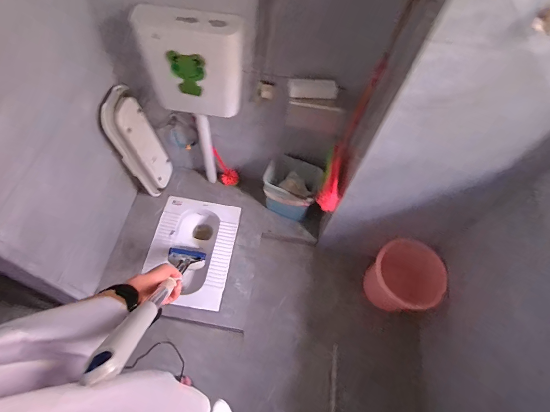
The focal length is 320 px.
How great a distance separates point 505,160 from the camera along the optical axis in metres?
1.041

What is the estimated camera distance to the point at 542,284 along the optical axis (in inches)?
37.81

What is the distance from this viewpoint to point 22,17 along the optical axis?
0.808m

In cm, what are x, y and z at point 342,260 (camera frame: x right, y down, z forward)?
(32.2, 26.5, 155.2)

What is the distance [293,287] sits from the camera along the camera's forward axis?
157.6 cm

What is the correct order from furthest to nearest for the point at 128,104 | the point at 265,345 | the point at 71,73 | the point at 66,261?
the point at 265,345 > the point at 128,104 > the point at 66,261 > the point at 71,73

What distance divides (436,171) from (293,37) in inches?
28.06

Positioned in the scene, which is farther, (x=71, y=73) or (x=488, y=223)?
(x=488, y=223)

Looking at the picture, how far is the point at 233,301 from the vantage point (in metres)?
1.491

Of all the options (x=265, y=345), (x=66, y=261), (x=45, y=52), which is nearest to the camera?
(x=45, y=52)

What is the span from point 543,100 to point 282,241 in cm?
110.0

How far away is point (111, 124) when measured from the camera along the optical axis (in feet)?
4.163

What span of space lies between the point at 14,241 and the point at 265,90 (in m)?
1.012

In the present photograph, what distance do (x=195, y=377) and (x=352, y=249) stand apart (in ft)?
2.991

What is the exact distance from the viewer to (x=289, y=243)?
162.1 cm

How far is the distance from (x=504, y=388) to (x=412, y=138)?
83.8 centimetres

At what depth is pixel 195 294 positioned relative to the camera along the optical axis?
1.475m

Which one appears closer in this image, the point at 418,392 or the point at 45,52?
the point at 45,52

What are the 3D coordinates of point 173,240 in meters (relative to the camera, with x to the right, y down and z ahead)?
(-0.529, 0.179, 1.601)

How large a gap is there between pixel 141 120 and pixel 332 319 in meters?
1.270

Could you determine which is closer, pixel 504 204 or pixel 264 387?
pixel 504 204

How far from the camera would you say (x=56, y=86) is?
101.1 cm

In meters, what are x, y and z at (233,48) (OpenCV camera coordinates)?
(-0.144, -0.543, 1.081)
